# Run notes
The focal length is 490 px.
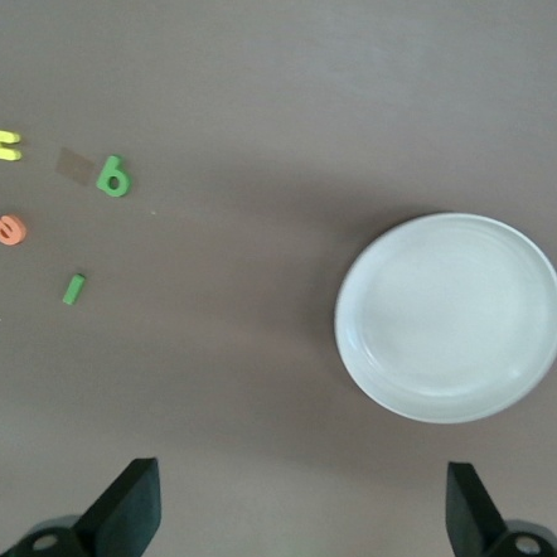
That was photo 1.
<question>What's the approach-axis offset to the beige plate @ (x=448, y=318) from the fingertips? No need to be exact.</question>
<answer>roughly 28 centimeters</answer>
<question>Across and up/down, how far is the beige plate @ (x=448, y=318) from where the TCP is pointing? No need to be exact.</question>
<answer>right: 11 centimeters, up: 0 centimeters</answer>
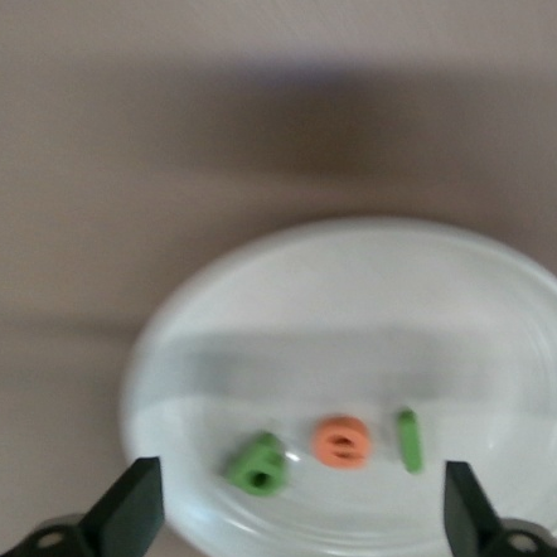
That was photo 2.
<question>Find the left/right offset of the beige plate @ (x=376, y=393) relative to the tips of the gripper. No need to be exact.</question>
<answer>right: 3 centimeters</answer>
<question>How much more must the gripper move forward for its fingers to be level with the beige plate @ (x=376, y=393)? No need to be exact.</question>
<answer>roughly 5 centimeters</answer>
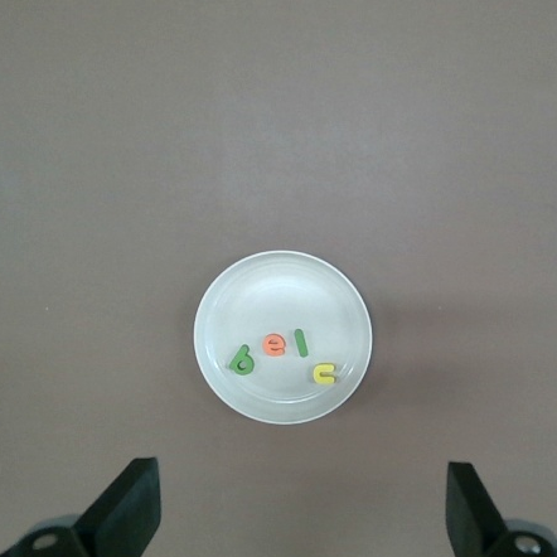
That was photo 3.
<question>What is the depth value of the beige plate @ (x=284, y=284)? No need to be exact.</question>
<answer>roughly 56 centimeters</answer>
